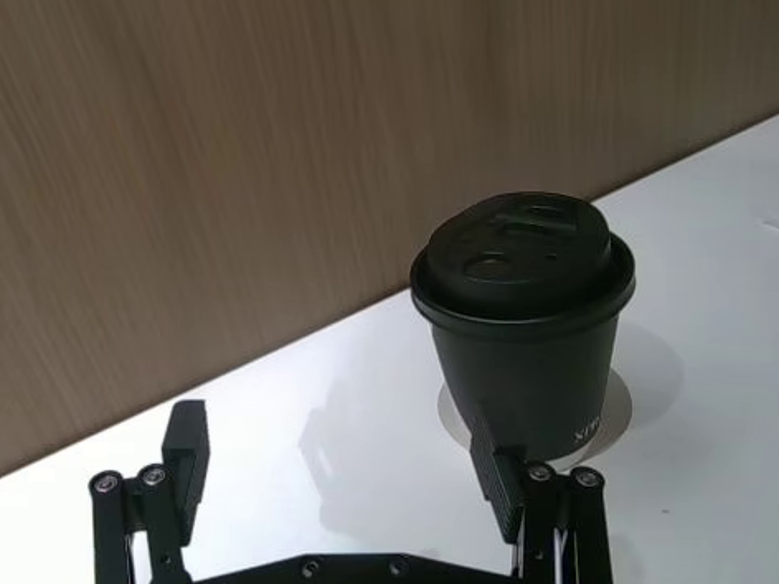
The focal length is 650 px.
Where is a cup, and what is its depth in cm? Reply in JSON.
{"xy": [522, 282], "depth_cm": 24.5}
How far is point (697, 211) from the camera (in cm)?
47.9
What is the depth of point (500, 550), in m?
0.278
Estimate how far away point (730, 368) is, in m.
0.339
